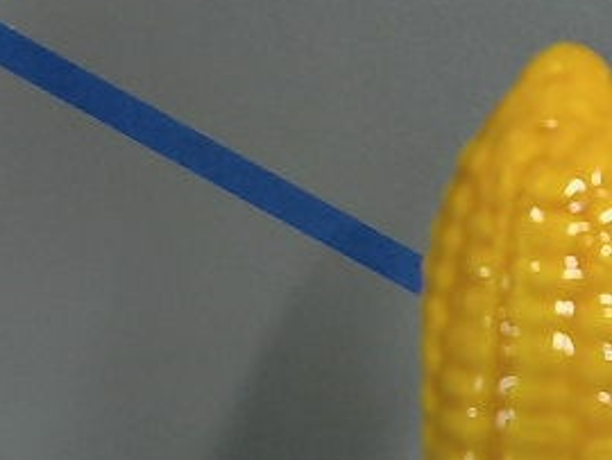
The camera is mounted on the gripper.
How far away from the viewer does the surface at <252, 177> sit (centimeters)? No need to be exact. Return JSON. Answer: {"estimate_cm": 28}
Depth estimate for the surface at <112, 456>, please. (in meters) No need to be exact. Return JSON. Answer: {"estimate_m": 0.30}
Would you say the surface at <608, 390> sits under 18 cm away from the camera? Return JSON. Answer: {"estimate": true}
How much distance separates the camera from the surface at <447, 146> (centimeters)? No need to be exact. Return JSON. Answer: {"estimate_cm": 27}
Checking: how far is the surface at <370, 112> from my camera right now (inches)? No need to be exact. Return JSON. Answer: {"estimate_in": 11}
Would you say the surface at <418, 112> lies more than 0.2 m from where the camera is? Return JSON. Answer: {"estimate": true}
